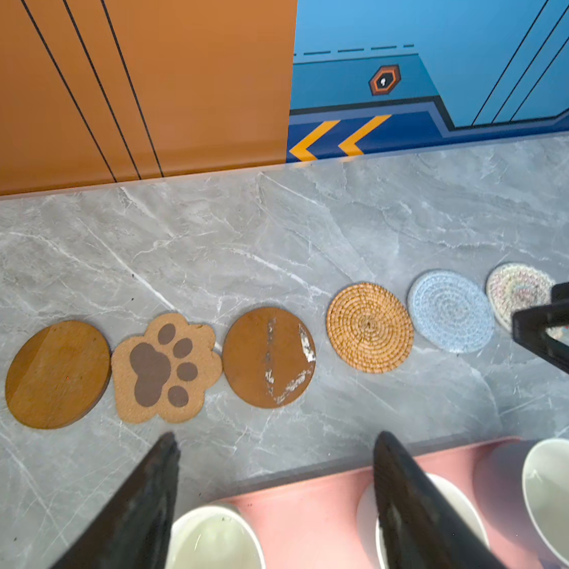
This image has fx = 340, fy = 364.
Along the gripper's own axes, the plain white ceramic mug located at <550, 496> is offset from the fingertips by 0.27 meters to the right, 0.25 meters down and 0.14 meters forward.
The lateral correction needed for the round brown disc located at <57, 377> is to the left.
The forward offset of the round brown disc located at <57, 377> from the gripper's fingertips along the tool axis is 0.22 meters.
